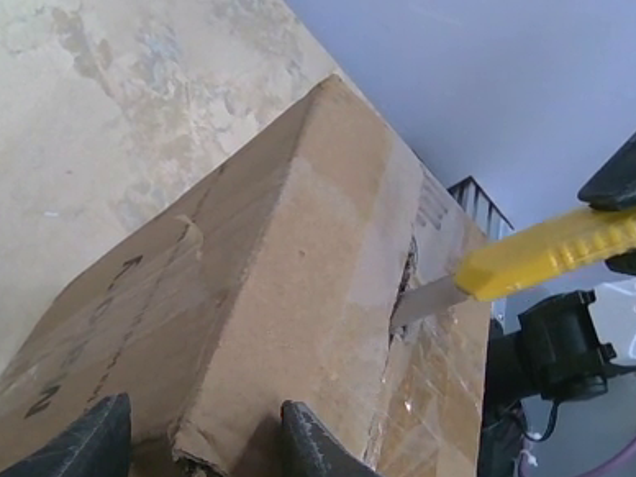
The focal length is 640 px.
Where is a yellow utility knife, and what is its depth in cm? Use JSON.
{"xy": [582, 236], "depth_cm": 16.1}
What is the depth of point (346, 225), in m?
0.195
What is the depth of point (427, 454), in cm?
18.0
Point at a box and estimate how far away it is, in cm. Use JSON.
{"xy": [248, 302], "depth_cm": 15.8}
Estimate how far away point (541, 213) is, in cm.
82.5
